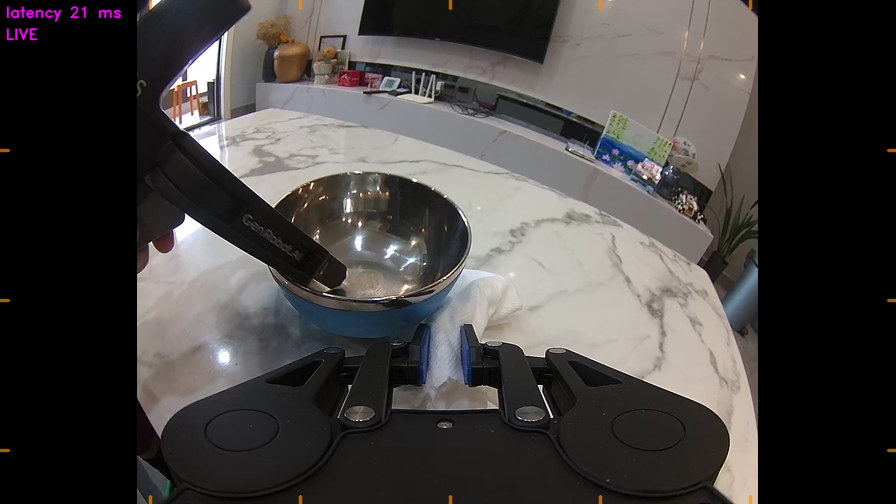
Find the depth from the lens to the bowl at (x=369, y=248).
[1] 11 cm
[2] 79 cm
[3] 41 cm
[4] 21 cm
4
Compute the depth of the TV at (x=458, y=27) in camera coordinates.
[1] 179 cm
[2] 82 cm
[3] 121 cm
3
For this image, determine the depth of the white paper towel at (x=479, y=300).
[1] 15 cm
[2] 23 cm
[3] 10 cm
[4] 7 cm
1
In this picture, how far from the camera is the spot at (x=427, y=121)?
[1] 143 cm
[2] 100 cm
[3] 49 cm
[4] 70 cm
1
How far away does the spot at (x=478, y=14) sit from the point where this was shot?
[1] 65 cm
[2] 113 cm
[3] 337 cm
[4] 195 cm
2
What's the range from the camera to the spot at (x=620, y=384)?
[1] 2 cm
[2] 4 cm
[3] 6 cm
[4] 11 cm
3
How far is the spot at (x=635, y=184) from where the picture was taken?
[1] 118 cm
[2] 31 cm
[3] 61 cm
1
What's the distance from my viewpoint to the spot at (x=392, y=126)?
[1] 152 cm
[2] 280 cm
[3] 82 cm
1
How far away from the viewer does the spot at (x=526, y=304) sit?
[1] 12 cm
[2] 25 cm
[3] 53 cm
2
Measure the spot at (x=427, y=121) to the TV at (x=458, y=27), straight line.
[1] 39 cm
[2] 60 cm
2
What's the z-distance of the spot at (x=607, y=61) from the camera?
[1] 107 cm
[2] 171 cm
1
